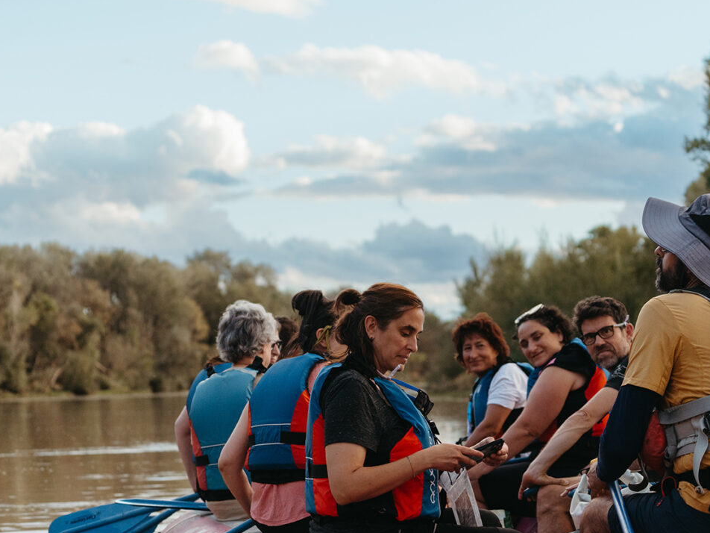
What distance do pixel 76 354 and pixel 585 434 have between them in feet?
163

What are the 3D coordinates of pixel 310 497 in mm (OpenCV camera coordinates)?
(-152, 789, 3546)

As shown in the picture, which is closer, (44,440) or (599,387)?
(599,387)

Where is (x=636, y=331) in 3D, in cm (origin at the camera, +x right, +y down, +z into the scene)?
(89, 20, 331)

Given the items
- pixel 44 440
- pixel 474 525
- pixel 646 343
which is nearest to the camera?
pixel 646 343

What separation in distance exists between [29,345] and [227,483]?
48.7 meters

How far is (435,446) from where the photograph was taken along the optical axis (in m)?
3.35

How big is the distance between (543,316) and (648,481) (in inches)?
91.7

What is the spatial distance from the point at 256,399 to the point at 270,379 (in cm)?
12

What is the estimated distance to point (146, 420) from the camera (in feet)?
96.6

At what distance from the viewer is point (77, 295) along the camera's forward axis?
190 ft

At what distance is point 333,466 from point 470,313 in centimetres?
3398

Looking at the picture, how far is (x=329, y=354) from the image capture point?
4191mm

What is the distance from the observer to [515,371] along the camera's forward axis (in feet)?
19.7

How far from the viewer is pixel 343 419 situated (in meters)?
3.32

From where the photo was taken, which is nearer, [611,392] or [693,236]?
[693,236]

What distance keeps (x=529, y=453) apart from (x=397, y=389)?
7.62 feet

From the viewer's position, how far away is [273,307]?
226 ft

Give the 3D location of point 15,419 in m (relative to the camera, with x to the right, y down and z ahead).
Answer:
(-10.15, 4.58, 30.78)

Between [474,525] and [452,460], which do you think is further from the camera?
[474,525]

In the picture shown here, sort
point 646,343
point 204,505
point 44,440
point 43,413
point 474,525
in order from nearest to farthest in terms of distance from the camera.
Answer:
1. point 646,343
2. point 474,525
3. point 204,505
4. point 44,440
5. point 43,413

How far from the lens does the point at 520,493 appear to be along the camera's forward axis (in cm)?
438

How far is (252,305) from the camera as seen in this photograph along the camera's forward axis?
225 inches
